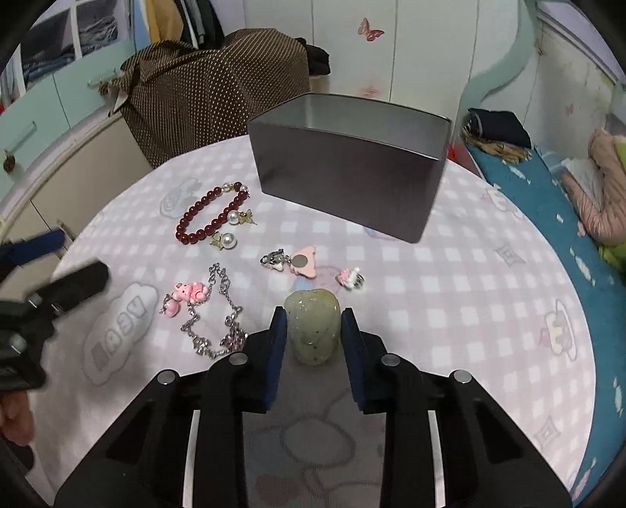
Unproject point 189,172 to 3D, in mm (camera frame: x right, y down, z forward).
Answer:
(-146, -97, 249)

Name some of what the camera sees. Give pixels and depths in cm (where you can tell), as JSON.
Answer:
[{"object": "pale green jade pendant", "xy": [311, 332], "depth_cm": 12.0}, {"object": "silver chain", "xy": [225, 289]}, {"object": "pink bear charm", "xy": [190, 291], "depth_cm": 14.3}, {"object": "red bead bracelet", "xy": [204, 203]}, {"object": "open grey tin box", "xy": [352, 172], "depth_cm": 14.5}, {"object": "small charm", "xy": [350, 278], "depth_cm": 14.3}]

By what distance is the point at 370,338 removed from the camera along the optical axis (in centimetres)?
9.3

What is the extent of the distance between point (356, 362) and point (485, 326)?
99 mm

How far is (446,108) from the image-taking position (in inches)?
37.05

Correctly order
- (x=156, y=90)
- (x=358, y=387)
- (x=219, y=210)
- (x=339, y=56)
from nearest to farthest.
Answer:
1. (x=358, y=387)
2. (x=219, y=210)
3. (x=156, y=90)
4. (x=339, y=56)

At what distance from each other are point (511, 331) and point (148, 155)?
1.019m

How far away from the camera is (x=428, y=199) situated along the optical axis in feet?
0.430

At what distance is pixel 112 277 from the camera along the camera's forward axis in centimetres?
15.9

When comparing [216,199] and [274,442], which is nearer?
[274,442]

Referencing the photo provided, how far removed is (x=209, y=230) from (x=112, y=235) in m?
0.137

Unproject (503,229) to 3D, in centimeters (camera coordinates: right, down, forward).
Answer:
(16.9, -2.2, 16.5)

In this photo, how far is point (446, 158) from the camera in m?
0.115

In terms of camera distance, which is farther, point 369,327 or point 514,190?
point 514,190

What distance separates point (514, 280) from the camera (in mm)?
134

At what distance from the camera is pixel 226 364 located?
0.241ft

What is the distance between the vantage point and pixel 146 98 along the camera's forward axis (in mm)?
498

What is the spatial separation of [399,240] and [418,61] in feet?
3.931
